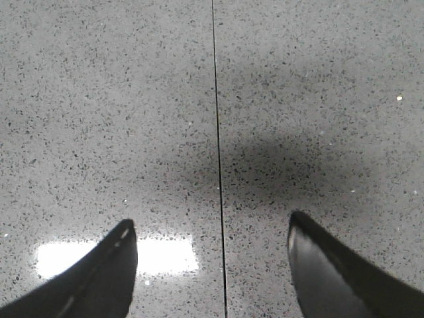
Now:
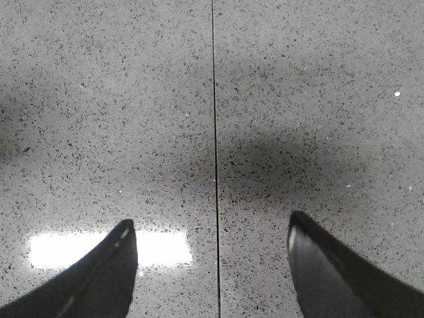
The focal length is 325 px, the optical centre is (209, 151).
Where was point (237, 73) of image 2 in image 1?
[239, 82]
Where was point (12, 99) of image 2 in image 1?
[19, 112]
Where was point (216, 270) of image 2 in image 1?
[222, 278]
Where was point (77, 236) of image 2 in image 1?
[83, 245]
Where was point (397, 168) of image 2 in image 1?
[402, 172]
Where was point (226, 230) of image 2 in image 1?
[231, 237]
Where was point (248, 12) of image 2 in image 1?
[248, 22]
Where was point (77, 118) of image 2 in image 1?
[82, 129]
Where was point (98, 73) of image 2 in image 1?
[102, 85]
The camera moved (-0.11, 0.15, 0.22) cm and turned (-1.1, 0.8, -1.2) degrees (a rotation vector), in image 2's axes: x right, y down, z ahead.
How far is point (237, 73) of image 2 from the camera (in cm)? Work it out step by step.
Same point in image 1: (239, 82)
Lens distortion: small
Without the rotation = (239, 82) rotated by (1.1, -0.8, 1.2) degrees = (236, 76)
Disparity in y = 76 − 73 = 3 px, too small to triangulate
Depth by eye ≈ 28.0 cm
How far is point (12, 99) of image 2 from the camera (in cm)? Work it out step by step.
Same point in image 1: (19, 112)
Lens distortion: small
Without the rotation = (19, 112) rotated by (1.1, -0.8, 1.2) degrees = (13, 101)
Disparity in y = 101 − 99 = 2 px, too small to triangulate
Depth by eye ≈ 27.1 cm
